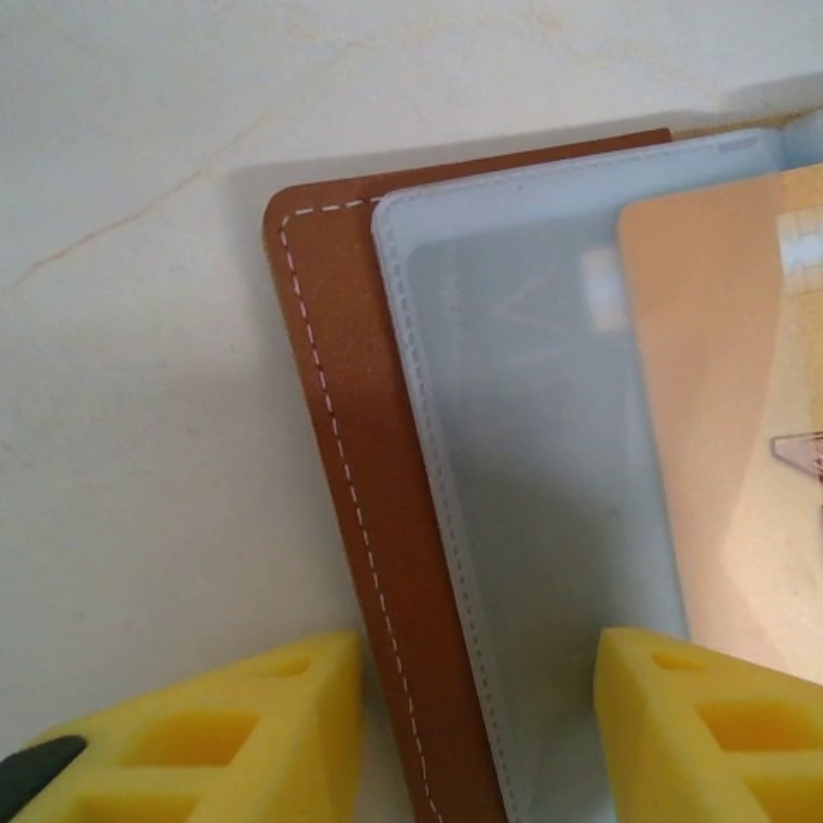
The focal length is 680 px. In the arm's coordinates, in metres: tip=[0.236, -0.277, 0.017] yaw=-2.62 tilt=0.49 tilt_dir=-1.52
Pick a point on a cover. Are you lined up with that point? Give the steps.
Cover: pixel (342, 446)
Where the gripper would land: (481, 661)
Error right in the picture ~ -0.018 m
Error up in the picture ~ 0.030 m
Picture right, in the arm's axes = (cos(yaw), sin(yaw)) = (cos(-2.62), sin(-2.62)) = (-0.867, -0.498)
Picture up, in the arm's axes = (-sin(yaw), cos(yaw)) = (0.498, -0.867)
Move = error right * picture right + error up * picture up = -0.018 * (-0.867, -0.498) + 0.030 * (0.498, -0.867) = (0.031, -0.017) m
Goal = tip + move = (0.236, -0.277) + (0.031, -0.017) = (0.267, -0.294) m
Distance to move = sqrt(0.031**2 + (-0.017)**2) = 0.035 m
Lined up (within 0.02 m)? 0.035 >= 0.02, so no
